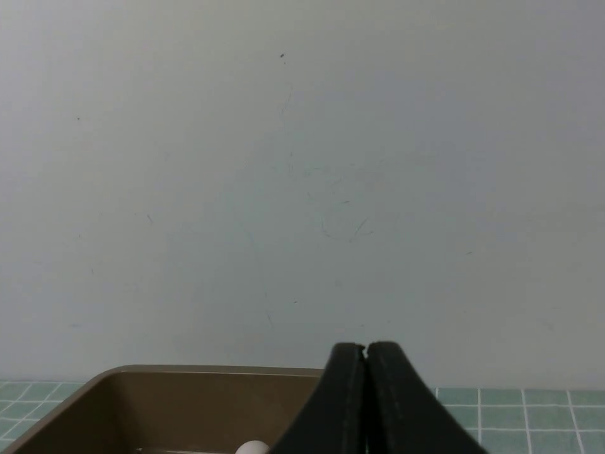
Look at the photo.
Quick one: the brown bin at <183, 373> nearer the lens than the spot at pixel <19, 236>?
yes
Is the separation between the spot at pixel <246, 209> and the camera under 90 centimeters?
yes
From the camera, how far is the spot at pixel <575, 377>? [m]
0.630 meters
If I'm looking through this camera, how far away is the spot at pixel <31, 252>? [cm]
77.5 centimeters
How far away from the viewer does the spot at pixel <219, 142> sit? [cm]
64.9 centimeters
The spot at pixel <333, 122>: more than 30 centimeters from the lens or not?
yes
